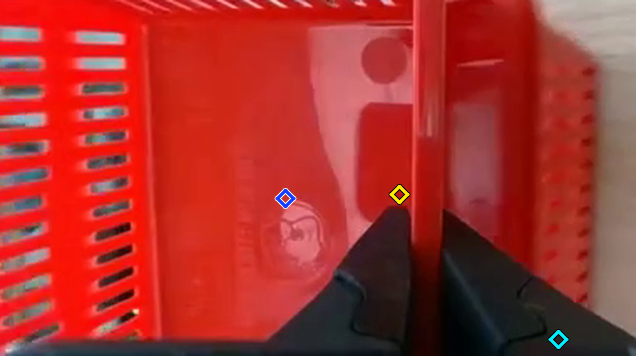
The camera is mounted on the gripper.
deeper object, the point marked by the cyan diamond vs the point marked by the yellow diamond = The point marked by the yellow diamond.
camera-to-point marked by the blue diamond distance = 188 millimetres.
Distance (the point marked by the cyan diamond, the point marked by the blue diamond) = 136 millimetres.
